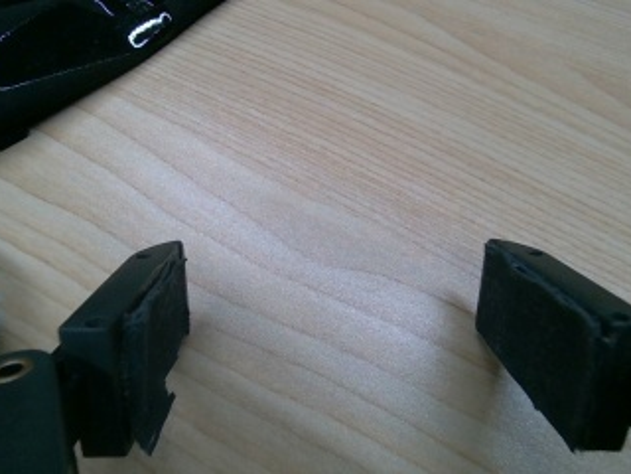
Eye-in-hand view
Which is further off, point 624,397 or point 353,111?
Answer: Point 353,111.
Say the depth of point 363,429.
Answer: Approx. 95 millimetres.
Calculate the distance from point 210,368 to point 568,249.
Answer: Approx. 102 millimetres.
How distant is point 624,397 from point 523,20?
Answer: Approx. 159 millimetres.
